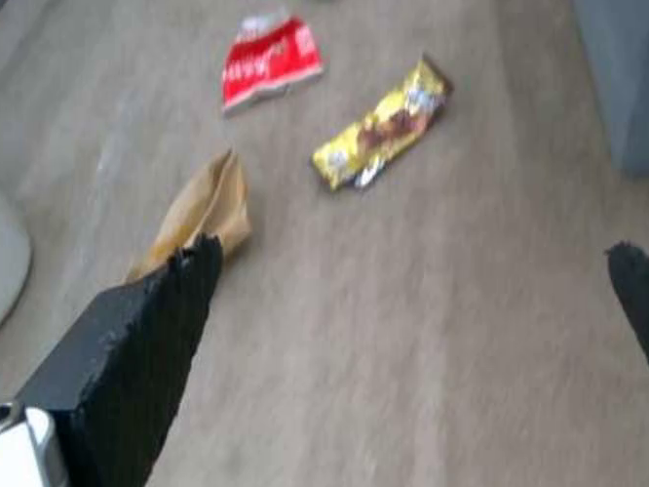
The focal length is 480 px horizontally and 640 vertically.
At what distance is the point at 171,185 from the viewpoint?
730 mm

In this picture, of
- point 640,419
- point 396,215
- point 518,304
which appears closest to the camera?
point 640,419

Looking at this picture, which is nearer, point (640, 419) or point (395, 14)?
point (640, 419)

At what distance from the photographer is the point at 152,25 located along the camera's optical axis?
0.992 metres

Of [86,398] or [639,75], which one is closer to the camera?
[86,398]

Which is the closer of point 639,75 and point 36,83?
point 639,75

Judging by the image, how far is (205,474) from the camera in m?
0.494

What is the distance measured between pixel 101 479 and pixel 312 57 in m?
0.732

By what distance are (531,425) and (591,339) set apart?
93 mm

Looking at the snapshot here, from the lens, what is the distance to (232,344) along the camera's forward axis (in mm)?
563

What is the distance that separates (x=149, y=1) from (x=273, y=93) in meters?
0.442

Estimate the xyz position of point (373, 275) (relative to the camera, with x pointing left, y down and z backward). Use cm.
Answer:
(-5.9, 2.8, -55.2)

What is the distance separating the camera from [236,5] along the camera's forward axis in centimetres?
94.6

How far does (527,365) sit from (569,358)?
0.040 meters

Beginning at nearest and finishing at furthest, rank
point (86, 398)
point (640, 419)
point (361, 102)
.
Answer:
1. point (86, 398)
2. point (640, 419)
3. point (361, 102)

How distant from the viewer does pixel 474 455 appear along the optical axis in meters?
0.424

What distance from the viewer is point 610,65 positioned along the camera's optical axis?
511 mm

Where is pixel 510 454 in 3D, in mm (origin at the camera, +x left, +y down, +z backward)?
(-170, 145, -414)

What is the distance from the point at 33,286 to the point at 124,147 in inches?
8.22

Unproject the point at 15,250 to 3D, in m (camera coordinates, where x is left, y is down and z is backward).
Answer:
(0.420, 0.008, -0.698)

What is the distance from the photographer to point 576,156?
0.550 metres

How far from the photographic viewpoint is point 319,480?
0.456 metres

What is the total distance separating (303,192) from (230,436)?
0.844 feet
